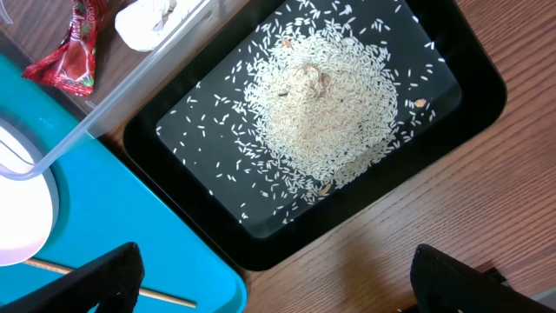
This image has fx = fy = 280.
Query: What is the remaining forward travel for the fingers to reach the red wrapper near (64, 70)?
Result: 19 centimetres.
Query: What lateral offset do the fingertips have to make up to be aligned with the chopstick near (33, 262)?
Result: Left 29 centimetres.
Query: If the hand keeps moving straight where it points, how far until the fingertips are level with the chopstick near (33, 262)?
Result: 18 centimetres.
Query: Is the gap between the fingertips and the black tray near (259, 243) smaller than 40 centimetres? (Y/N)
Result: Y.
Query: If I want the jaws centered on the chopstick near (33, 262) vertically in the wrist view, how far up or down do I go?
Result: Down 19 centimetres.
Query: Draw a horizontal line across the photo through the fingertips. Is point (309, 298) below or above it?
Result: Below.
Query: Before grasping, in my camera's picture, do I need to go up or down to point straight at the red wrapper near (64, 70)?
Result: Up.
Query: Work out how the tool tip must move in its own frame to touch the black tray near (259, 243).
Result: Left 2 centimetres, down 14 centimetres, forward 17 centimetres.
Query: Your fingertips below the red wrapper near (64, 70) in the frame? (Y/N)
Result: Y.
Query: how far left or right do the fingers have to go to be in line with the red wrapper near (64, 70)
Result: Left 19 centimetres.
